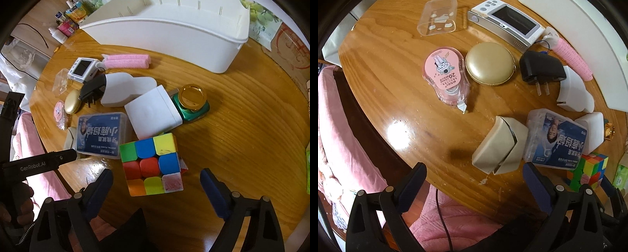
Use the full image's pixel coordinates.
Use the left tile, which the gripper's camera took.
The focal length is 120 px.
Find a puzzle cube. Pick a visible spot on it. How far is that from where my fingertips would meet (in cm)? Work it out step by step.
Where the fingertips would meet: pixel (157, 170), depth: about 12.9 cm
Puzzle cube: pixel (152, 164), depth: about 10.7 cm
Ahead = object depth - fingertip depth = 10.7 - 12.9 = -2.2 cm
Right of the fingertips: about -0.6 cm
Down from the fingertips: about -1.1 cm
Straight-line distance = sqrt(ahead^2 + right^2 + down^2) = sqrt((-2.2)^2 + (-0.6)^2 + (-1.1)^2) = 2.5 cm
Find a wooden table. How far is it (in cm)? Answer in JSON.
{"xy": [241, 136], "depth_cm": 13.8}
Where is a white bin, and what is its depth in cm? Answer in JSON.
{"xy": [174, 34], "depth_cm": 10.6}
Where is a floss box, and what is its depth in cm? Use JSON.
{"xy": [101, 133], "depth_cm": 14.4}
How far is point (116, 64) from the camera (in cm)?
16.9
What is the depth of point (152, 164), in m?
0.107
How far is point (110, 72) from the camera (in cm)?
19.0
